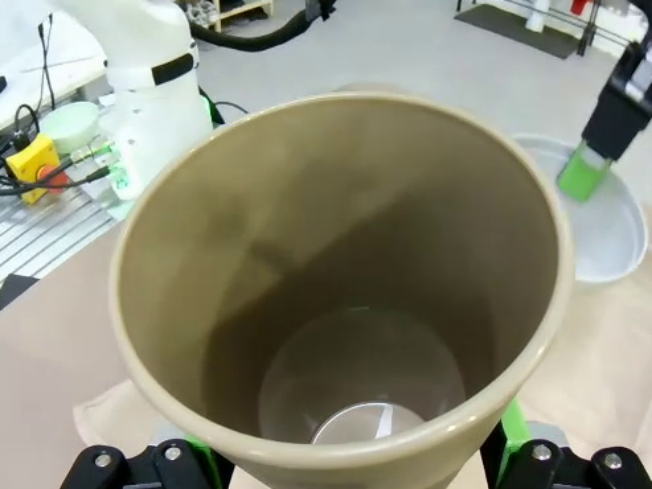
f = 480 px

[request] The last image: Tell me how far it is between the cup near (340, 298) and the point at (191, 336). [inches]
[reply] Approx. 2.3 inches.
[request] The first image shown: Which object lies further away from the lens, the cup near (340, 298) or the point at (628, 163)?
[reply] The point at (628, 163).
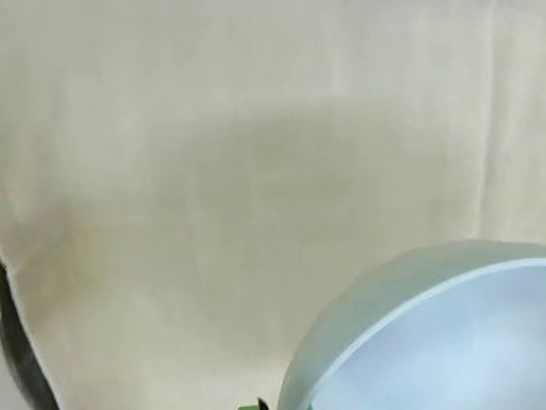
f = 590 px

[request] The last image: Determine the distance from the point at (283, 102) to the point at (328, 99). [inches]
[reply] Approx. 0.7 inches.
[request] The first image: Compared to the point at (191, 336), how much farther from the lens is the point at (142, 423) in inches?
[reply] Approx. 5.8 inches.
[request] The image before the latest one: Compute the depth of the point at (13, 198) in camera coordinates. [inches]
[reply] Approx. 25.5 inches.
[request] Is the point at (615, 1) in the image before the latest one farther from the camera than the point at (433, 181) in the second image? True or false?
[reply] True.
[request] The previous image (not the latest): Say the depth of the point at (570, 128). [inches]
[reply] Approx. 88.6 inches.
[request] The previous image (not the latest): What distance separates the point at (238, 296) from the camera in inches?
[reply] Approx. 5.3 inches.
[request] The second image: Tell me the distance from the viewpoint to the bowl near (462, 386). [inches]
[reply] Approx. 6.5 inches.
